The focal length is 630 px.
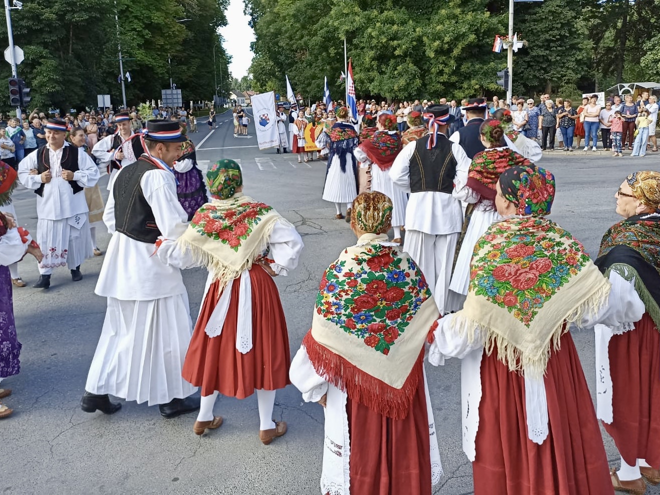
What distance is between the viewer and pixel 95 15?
37.7 meters

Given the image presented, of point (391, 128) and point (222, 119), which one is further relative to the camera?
point (222, 119)

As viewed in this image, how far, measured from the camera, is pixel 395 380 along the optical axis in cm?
283

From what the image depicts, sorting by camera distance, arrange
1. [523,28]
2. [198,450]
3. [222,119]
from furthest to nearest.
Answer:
1. [222,119]
2. [523,28]
3. [198,450]

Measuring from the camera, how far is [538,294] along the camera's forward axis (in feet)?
8.77

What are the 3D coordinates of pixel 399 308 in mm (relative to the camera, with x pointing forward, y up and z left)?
(2811, -274, -310)

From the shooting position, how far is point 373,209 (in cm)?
279

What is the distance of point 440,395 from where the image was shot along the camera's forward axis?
4.67 metres

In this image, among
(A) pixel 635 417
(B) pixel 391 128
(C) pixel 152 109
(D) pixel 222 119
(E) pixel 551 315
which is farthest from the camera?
(D) pixel 222 119

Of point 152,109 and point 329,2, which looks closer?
point 329,2

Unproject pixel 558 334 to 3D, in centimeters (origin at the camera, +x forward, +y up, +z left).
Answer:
(270, -37, -98)

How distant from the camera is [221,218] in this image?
381 cm

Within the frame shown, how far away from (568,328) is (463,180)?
324 cm

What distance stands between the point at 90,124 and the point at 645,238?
1723cm

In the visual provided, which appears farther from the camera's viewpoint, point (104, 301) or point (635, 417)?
point (104, 301)

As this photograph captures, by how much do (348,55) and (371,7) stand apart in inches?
128

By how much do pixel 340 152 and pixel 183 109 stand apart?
2035 inches

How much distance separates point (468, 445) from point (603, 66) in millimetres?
47753

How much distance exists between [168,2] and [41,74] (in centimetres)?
2369

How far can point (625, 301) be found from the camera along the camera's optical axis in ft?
9.62

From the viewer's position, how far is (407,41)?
107 ft

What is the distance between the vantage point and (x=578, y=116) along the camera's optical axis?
2199cm

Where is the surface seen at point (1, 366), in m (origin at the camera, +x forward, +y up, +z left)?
(4.47, -0.85, 2.34)
